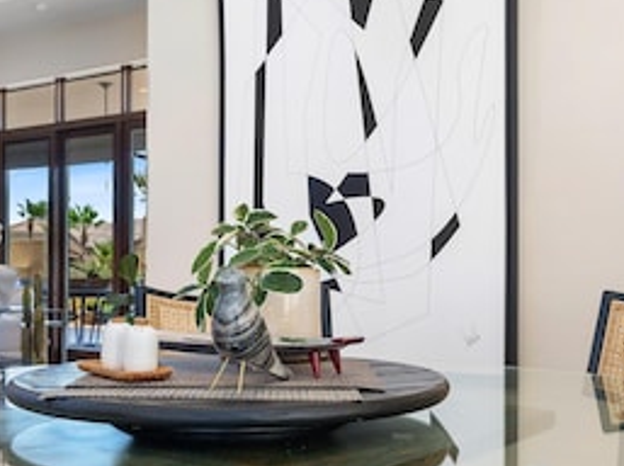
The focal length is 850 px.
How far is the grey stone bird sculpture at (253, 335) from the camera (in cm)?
114.3
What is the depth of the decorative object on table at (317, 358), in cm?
131.2
